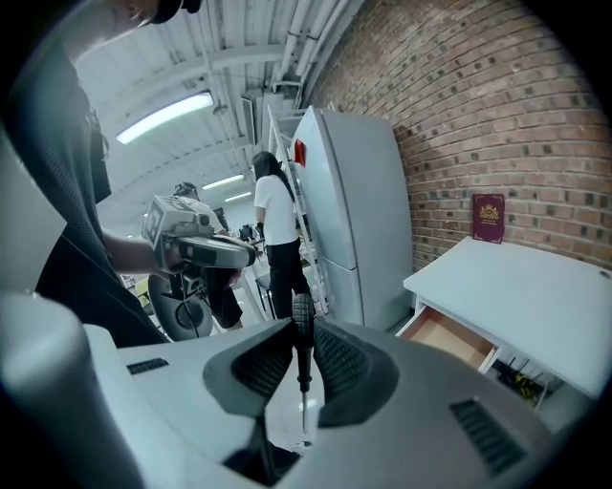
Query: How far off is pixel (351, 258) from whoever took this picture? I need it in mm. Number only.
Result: 718
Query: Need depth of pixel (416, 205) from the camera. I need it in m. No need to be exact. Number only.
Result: 0.81
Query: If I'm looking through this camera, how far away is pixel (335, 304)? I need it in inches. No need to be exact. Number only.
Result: 46
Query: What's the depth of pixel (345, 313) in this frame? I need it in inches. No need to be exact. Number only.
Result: 40
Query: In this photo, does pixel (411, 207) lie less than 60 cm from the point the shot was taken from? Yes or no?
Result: No
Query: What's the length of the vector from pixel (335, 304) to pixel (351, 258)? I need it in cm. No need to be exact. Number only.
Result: 62
